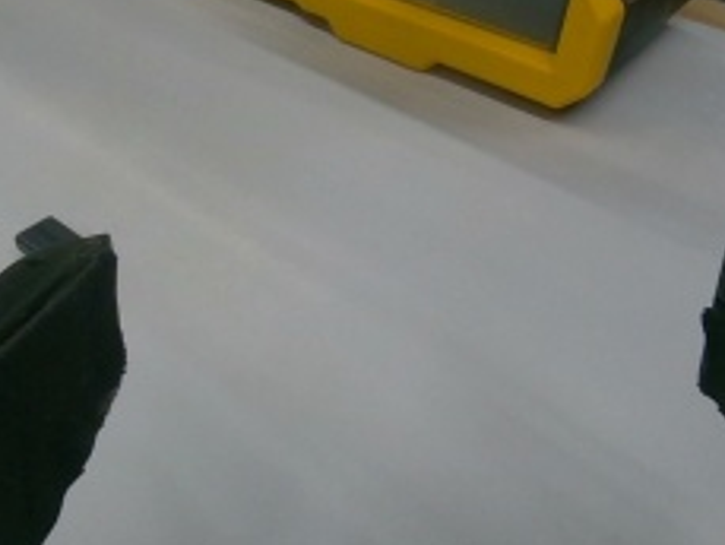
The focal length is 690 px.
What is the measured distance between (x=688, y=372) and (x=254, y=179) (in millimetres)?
156

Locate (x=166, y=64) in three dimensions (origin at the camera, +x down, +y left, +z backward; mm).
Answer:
(-96, 91, -309)

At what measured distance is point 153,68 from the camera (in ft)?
1.006

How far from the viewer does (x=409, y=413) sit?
184mm

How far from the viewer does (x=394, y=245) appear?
230mm

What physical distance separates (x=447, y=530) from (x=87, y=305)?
0.363 ft

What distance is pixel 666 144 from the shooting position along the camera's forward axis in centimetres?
28.6

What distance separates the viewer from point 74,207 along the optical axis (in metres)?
0.234

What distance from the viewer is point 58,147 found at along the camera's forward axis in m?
0.258

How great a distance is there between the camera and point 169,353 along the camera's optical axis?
0.193 metres

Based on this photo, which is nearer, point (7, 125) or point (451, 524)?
point (451, 524)

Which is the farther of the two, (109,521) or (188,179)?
(188,179)

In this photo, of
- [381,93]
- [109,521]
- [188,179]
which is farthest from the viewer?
[381,93]

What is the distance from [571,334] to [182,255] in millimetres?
123

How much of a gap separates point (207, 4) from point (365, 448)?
27.4 cm

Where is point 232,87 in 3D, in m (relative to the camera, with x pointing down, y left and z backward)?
(-0.082, 0.058, -0.298)

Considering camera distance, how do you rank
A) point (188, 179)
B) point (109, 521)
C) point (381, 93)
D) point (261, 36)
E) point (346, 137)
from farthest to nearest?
1. point (261, 36)
2. point (381, 93)
3. point (346, 137)
4. point (188, 179)
5. point (109, 521)

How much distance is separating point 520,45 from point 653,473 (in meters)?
0.183

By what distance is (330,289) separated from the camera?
8.43 inches

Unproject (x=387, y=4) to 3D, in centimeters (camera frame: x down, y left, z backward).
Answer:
(-12.3, -1.1, -31.0)

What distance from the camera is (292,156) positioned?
0.264 m

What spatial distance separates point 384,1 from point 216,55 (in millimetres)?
83

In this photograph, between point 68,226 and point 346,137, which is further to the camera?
point 346,137
